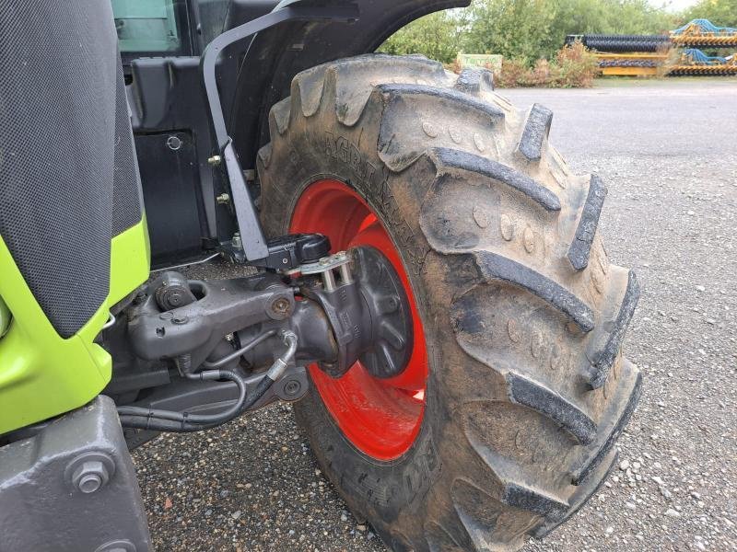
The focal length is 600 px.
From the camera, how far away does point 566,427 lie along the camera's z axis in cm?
128

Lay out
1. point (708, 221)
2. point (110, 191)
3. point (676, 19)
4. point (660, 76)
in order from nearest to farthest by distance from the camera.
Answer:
1. point (110, 191)
2. point (708, 221)
3. point (660, 76)
4. point (676, 19)

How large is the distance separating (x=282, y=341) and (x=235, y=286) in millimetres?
202

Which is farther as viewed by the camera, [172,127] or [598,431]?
[172,127]

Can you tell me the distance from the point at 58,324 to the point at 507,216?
86 cm

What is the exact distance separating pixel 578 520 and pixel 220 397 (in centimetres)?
125

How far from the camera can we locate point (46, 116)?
94 cm

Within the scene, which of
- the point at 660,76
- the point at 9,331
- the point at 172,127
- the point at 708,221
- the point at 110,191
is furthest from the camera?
the point at 660,76

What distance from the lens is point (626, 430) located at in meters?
2.40

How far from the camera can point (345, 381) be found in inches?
82.0

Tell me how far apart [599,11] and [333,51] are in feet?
93.9

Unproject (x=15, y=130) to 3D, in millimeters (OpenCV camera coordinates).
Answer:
(-524, -217, 884)

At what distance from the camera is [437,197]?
49.4 inches

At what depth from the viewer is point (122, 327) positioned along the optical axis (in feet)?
4.86

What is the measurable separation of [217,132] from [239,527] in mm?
1246

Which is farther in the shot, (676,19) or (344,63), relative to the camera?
(676,19)

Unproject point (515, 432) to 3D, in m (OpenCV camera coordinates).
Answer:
(0.31, 0.33, 1.27)

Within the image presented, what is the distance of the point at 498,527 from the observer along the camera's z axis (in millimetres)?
1359

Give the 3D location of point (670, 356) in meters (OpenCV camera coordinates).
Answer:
(1.46, 0.39, 2.88)

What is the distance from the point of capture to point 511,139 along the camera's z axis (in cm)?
135

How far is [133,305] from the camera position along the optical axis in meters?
1.51

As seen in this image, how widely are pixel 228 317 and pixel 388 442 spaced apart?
0.69m

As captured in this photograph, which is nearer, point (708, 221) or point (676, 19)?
point (708, 221)
